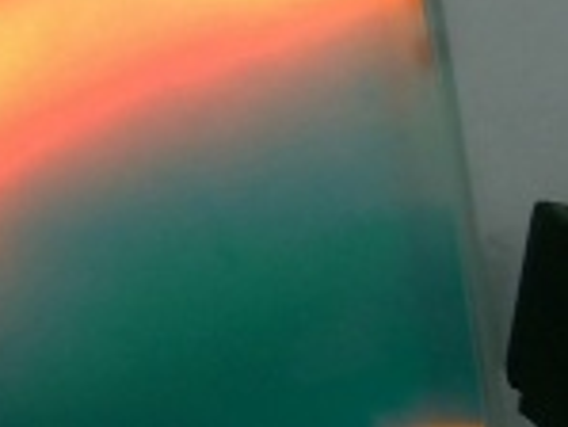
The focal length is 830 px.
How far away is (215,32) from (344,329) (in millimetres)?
41

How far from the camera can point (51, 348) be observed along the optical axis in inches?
3.96

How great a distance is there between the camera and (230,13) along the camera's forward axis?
0.345ft

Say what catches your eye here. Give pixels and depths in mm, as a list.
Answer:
- iridescent orange-and-teal phone case [139,219]: 103 mm

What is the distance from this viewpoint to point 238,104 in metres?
0.106

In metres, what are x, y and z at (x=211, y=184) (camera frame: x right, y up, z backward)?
(-0.009, 0.004, -0.105)

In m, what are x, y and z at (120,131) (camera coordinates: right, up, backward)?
(-0.020, 0.010, -0.102)

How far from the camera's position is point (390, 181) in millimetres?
110

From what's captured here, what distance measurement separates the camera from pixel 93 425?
0.102 metres

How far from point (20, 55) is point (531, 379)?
0.223ft

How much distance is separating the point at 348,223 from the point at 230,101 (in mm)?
21

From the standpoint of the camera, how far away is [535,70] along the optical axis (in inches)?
4.47

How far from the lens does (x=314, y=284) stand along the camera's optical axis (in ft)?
0.353

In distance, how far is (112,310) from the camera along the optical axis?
102 mm
